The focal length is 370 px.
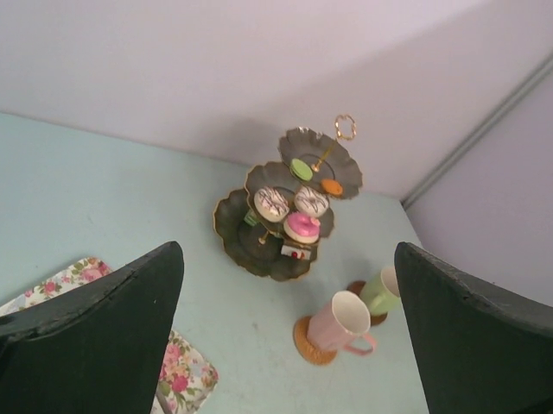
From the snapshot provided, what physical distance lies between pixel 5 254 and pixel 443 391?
662mm

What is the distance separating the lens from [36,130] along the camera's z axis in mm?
748

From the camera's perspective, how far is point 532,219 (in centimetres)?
87.4

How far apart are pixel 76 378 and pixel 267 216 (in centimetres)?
60.0

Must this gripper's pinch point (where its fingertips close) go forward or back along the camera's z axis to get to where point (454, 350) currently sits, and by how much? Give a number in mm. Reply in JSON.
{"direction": "back", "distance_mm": 57}

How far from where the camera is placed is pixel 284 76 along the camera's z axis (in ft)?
2.600

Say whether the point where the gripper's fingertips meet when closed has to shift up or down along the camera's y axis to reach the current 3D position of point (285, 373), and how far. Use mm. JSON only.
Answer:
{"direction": "down", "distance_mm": 276}

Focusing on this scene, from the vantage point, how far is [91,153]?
77.1 centimetres

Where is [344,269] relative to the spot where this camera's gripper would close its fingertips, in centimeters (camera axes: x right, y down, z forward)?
(16.0, 13.2, 73.6)

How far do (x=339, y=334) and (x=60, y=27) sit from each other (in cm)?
71.3

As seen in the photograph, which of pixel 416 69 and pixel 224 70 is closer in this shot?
pixel 224 70

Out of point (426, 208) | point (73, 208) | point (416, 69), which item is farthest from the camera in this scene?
point (426, 208)

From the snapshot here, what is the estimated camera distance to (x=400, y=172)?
1.113m

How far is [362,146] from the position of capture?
0.999 metres

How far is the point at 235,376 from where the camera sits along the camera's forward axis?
610 millimetres

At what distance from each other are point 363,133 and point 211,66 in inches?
16.77

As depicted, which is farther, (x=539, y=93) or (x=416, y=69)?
(x=539, y=93)

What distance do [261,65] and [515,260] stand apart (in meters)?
0.770

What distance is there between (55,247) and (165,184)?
254mm

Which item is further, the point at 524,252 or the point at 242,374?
the point at 524,252

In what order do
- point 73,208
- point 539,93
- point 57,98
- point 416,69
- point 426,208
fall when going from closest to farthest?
point 73,208, point 57,98, point 416,69, point 539,93, point 426,208

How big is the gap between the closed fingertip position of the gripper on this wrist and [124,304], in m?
0.067

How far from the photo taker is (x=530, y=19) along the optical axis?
2.583 feet

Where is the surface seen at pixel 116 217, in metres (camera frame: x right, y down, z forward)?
(-0.298, 0.020, 0.703)

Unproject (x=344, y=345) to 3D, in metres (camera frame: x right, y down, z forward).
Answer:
(0.122, 0.249, 0.661)

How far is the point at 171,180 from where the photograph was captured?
822 mm

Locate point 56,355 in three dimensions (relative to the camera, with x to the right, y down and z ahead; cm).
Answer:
(-4.2, 2.9, 7.2)
